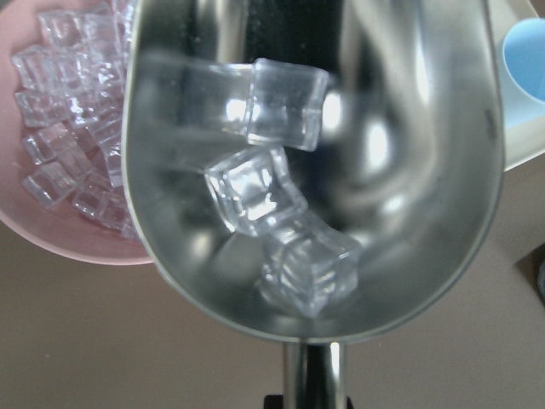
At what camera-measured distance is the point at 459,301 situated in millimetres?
350

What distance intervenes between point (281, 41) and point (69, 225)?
195mm

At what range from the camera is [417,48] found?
131 mm

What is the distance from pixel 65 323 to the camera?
29.3cm

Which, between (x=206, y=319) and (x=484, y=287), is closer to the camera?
(x=206, y=319)

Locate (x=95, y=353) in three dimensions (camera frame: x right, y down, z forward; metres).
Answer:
(-0.132, 0.111, 0.292)

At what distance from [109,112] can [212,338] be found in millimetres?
188

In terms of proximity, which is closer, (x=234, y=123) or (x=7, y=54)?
(x=234, y=123)

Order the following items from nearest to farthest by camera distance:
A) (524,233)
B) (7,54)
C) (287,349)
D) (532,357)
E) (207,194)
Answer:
(287,349), (207,194), (7,54), (532,357), (524,233)

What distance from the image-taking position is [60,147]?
0.276 m

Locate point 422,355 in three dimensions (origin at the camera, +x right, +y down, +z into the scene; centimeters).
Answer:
(12.6, 12.9, 33.3)

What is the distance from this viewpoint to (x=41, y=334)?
0.947ft

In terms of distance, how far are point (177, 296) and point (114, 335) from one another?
53 mm

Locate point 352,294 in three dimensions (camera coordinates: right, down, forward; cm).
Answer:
(2.3, 2.7, 11.8)

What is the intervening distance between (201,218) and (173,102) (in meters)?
0.041

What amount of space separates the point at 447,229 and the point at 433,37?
0.208 ft

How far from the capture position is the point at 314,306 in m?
0.112

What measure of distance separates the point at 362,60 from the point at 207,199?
0.071 meters

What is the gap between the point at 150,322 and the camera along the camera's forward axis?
0.303m

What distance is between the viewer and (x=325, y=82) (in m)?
0.135

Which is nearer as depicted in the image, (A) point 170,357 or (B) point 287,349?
(B) point 287,349

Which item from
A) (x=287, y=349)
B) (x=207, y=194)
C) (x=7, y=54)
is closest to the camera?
(x=287, y=349)

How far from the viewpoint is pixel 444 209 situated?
0.131 metres
